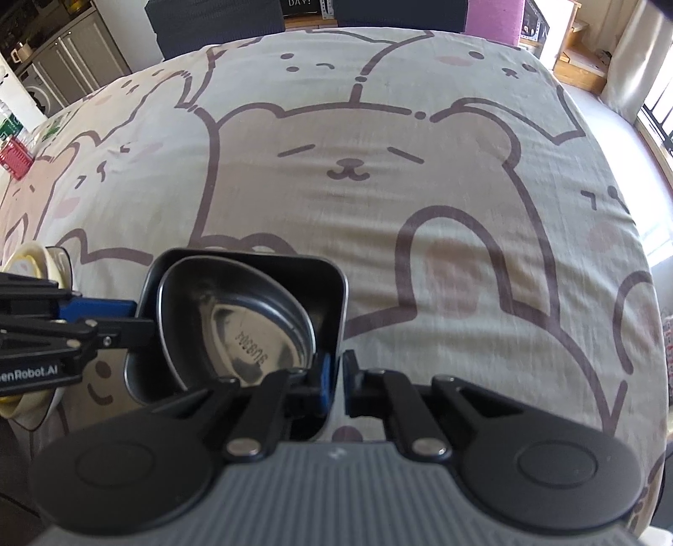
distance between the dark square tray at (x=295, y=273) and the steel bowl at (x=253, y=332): 44 mm
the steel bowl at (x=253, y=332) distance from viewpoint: 174 mm
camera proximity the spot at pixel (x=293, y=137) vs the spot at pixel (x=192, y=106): the spot at pixel (x=293, y=137)
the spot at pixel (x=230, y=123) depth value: 304 mm
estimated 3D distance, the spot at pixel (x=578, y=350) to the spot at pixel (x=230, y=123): 402 mm
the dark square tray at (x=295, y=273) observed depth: 163 mm
